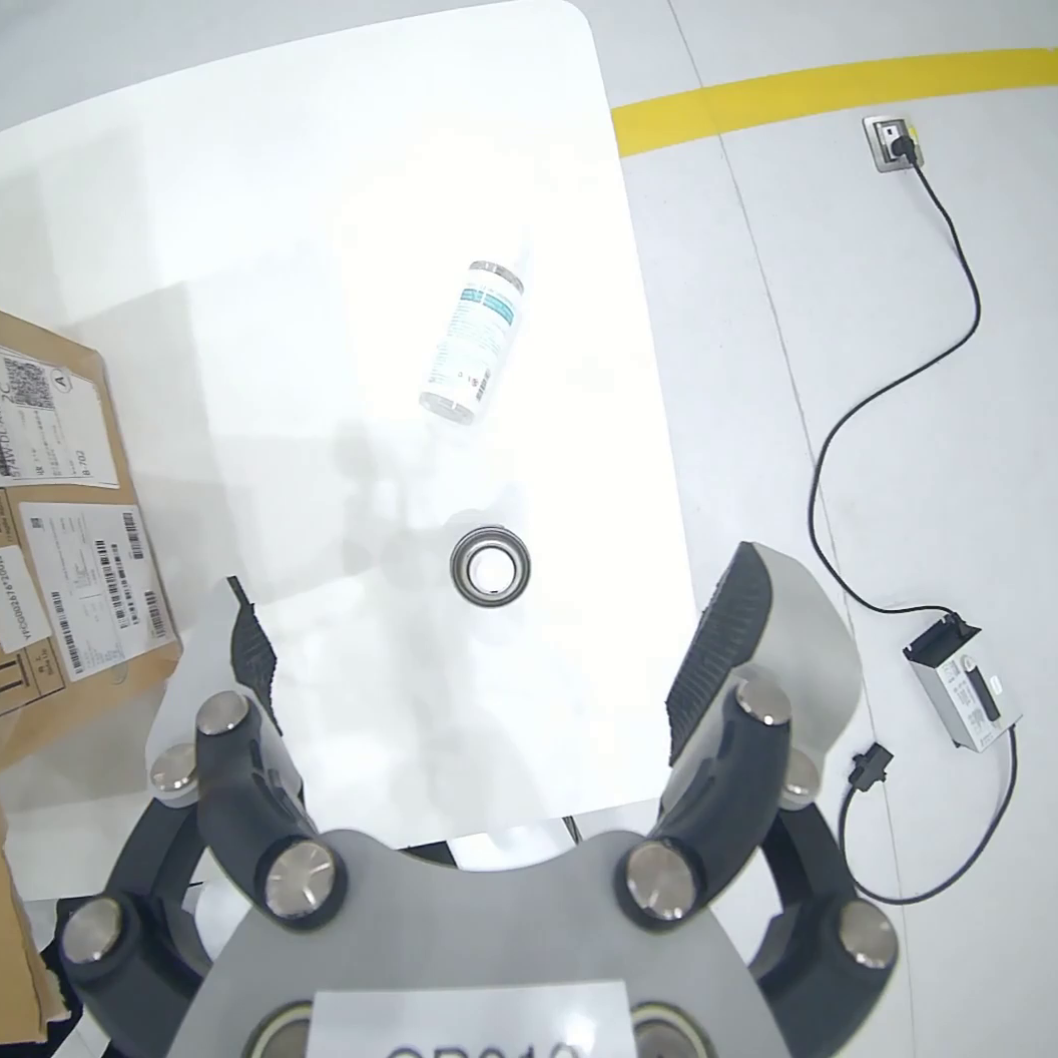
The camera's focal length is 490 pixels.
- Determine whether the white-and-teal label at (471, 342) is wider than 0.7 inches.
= yep
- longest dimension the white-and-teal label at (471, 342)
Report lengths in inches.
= 3.4
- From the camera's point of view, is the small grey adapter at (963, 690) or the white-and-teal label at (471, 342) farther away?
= small grey adapter
